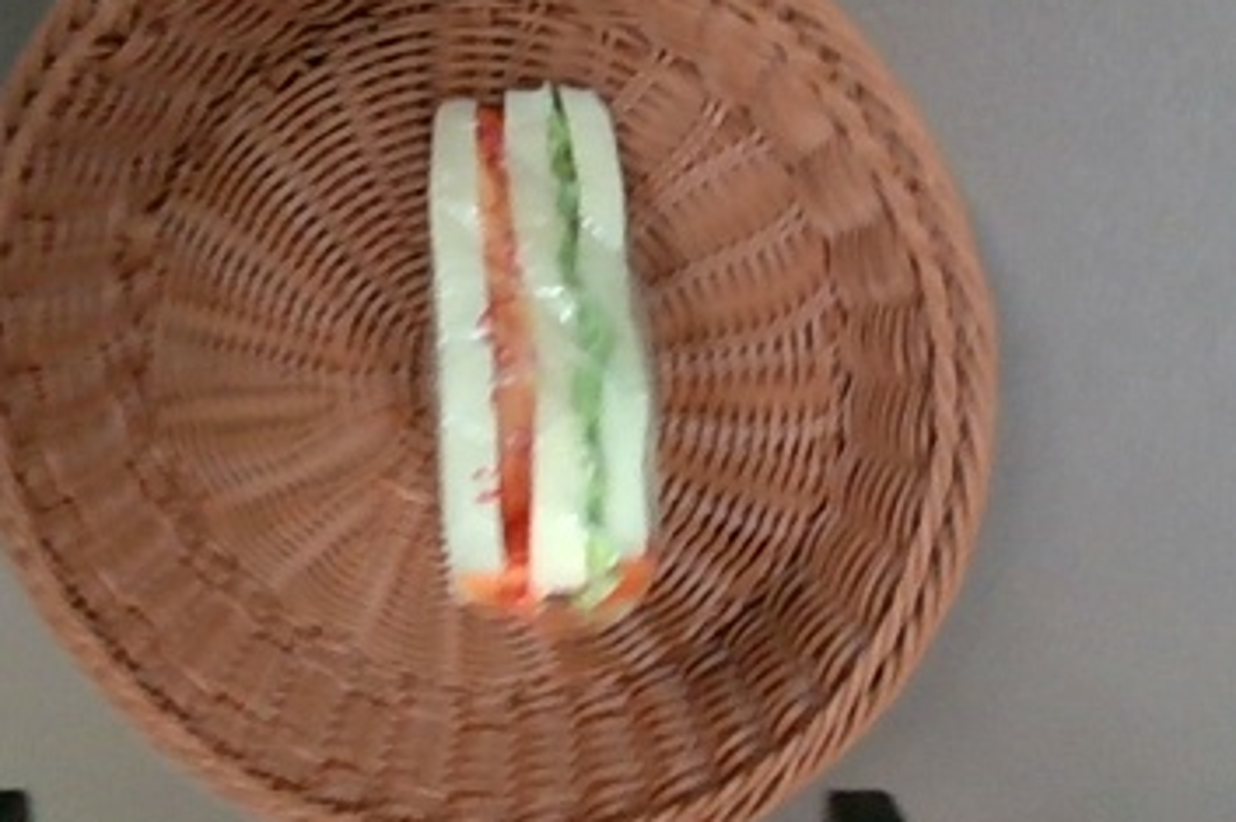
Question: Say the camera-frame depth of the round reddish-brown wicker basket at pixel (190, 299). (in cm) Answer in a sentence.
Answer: The round reddish-brown wicker basket at pixel (190, 299) appears at a camera distance of 41.8 cm.

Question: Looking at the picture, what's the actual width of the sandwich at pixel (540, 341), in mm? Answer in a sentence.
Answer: A gripper closing on the sandwich at pixel (540, 341) needs an opening of about 50 mm.

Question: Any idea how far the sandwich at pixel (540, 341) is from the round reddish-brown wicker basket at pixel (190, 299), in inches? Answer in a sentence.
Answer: The actual distance between the sandwich at pixel (540, 341) and the round reddish-brown wicker basket at pixel (190, 299) is close to 5.8 in.

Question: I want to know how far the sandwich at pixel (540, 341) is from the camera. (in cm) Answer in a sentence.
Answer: The camera sees the sandwich at pixel (540, 341) at a depth of 32.1 cm.

